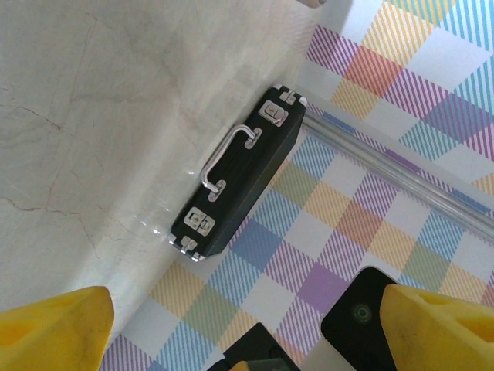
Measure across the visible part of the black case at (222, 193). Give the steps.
Physical size: about 29.2 cm
Opposite edges: (183, 253), (292, 91)
Apparent size = sqrt((292 - 183)^2 + (253 - 91)^2) = 195 px
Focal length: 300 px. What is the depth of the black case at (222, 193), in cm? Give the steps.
Depth = focal length * physical size / apparent size = 300 * 29.2 / 195 = 44.9 cm
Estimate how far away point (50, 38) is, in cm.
12.6
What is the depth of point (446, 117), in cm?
55.8
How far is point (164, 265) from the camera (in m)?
0.551
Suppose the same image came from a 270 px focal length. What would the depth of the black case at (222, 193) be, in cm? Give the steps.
Depth = focal length * physical size / apparent size = 270 * 29.2 / 195 = 40.4 cm
